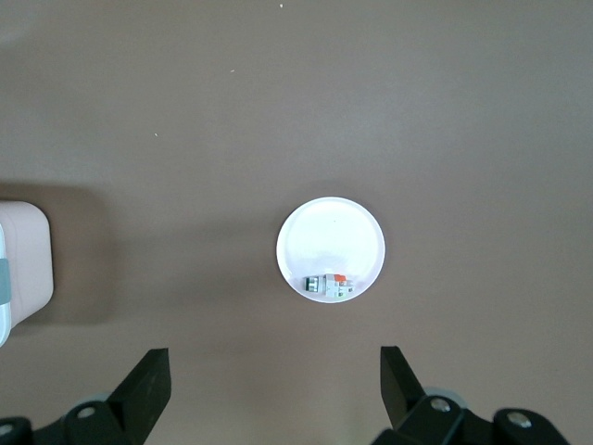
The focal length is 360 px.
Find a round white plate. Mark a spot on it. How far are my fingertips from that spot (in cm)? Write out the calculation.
Where the fingertips would meet: at (275, 354), depth ≈ 16.4 cm
Round white plate: at (330, 235), depth ≈ 62.2 cm
Forward = object depth - fingertip depth = 62.2 - 16.4 = 45.8 cm
Right of the fingertips ≈ 6.5 cm
Down from the fingertips ≈ -3.9 cm
Total distance = sqrt(forward^2 + right^2 + down^2) = sqrt(45.8^2 + 6.5^2 + (-3.9)^2) = 46.4 cm
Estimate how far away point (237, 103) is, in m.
0.599
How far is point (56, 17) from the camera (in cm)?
58.5
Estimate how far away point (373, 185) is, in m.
0.614
